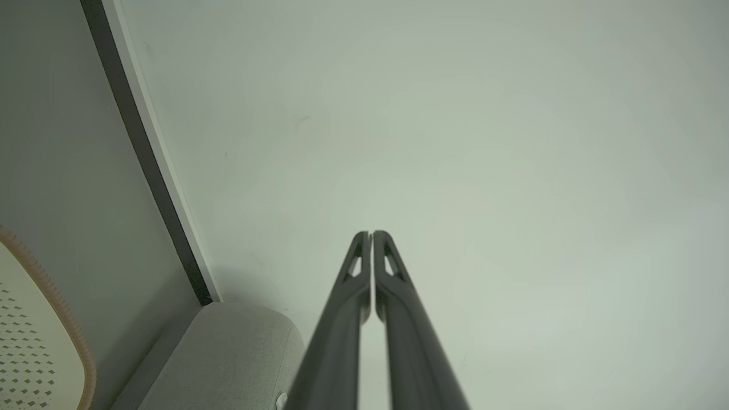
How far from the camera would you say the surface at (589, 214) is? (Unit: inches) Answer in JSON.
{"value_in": 25.7}

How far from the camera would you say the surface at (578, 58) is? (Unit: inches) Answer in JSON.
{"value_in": 19.2}

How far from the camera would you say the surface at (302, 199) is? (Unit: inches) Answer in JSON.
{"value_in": 25.7}

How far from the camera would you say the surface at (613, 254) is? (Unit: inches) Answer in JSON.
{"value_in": 27.8}

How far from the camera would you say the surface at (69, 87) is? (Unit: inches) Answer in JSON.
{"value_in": 17.4}

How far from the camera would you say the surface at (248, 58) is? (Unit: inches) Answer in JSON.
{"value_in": 19.7}

